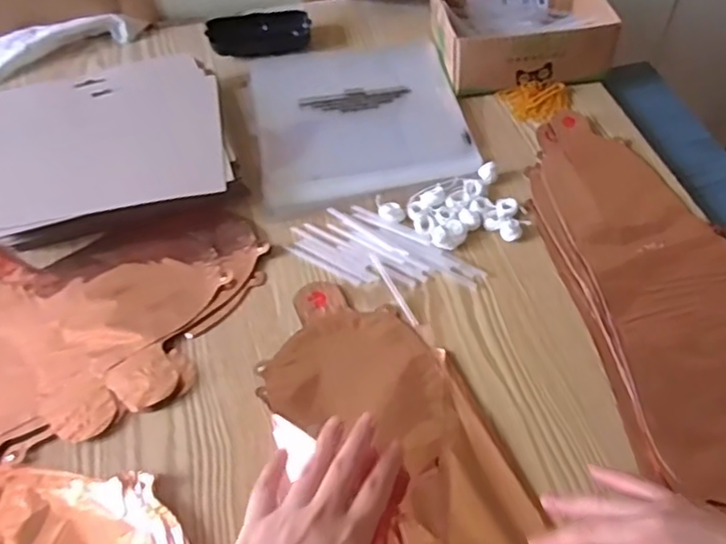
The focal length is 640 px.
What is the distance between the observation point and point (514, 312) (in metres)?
0.520

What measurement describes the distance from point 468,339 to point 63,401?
29.8 centimetres

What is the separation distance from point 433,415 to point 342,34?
1.613ft

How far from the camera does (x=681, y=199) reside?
22.44 inches

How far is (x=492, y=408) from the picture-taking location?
0.471 meters

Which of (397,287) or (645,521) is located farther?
(397,287)

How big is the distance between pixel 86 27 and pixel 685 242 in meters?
0.666

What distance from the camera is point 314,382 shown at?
1.628 feet

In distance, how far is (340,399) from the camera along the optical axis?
48.4 centimetres

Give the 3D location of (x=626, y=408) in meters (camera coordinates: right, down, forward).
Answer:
(0.201, 0.104, 0.460)

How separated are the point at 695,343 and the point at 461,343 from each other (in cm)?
19.2

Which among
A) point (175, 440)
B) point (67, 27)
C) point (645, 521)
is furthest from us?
point (67, 27)

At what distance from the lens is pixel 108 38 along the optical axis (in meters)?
0.773

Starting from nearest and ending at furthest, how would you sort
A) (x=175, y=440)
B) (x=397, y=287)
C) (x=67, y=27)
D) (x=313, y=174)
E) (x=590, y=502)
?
(x=590, y=502)
(x=175, y=440)
(x=397, y=287)
(x=313, y=174)
(x=67, y=27)

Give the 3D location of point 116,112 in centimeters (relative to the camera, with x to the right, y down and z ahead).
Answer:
(-22.0, -14.8, 63.6)

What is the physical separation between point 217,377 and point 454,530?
21.1 cm

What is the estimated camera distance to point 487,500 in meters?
0.429

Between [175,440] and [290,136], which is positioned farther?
[290,136]

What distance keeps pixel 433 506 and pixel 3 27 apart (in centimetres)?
69.2

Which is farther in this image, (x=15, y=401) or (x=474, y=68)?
(x=474, y=68)

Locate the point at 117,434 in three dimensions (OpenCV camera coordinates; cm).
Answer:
(-16.6, 11.4, 48.9)

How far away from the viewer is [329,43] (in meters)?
0.753

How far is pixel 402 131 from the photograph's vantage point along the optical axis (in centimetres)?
64.6
